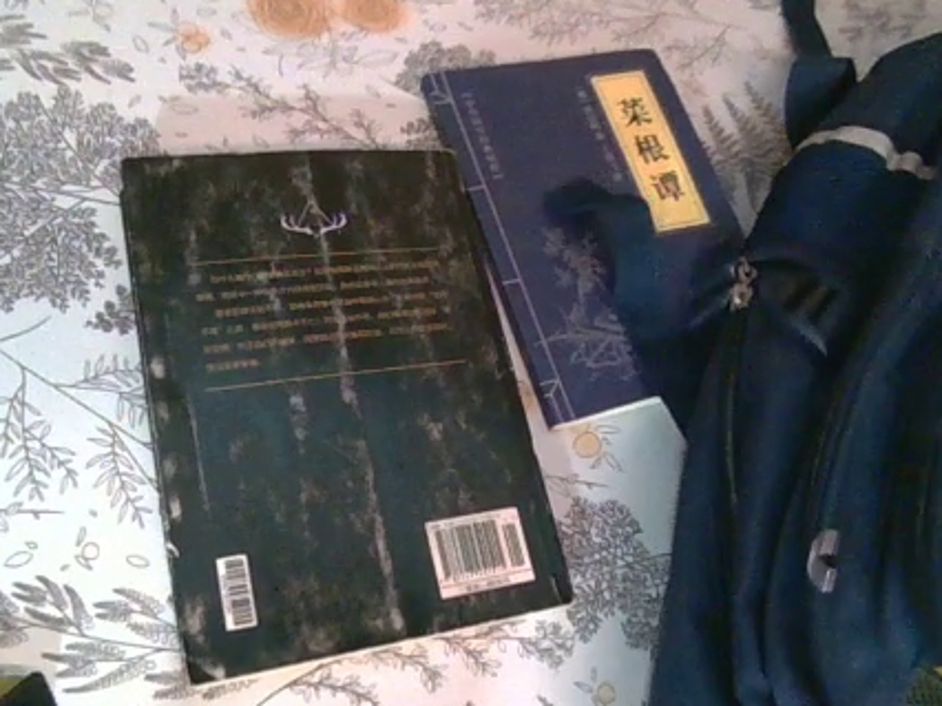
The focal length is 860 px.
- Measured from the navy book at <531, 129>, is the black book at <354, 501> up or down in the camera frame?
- Down
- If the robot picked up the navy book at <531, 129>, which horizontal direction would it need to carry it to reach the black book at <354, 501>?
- Left
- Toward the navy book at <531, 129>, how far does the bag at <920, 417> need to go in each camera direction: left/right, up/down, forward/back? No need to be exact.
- Left by 114 millimetres, up by 136 millimetres, forward by 141 millimetres
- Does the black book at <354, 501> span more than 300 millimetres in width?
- No
